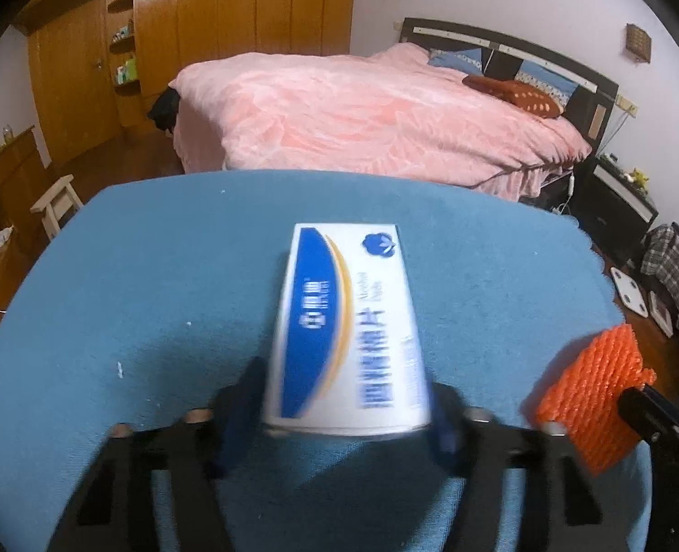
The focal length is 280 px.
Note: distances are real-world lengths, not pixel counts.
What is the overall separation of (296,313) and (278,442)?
0.057 metres

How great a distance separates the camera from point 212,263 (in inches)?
6.57

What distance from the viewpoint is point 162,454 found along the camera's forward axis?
0.054 meters

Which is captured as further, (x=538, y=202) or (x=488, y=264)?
(x=538, y=202)

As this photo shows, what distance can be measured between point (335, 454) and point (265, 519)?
0.139ft

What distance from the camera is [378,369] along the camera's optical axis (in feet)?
0.307

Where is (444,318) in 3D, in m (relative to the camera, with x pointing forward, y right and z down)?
(0.150, 0.060, 0.024)

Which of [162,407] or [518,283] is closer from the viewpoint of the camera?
[162,407]

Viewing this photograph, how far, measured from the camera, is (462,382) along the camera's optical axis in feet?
0.405

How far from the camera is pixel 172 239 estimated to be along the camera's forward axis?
0.592ft

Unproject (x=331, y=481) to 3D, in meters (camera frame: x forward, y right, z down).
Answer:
(0.091, -0.003, 0.083)

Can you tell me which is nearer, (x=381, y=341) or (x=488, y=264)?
(x=381, y=341)

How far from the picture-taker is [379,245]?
0.135m

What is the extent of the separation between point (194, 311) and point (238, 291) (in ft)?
0.094

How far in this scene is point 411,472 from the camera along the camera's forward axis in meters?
0.094

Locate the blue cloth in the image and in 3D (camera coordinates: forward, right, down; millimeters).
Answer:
(156, 297), at (145, -113, 12)

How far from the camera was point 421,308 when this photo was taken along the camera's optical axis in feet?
0.503

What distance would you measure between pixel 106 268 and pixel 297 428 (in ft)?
0.628

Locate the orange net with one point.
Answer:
(592, 388)
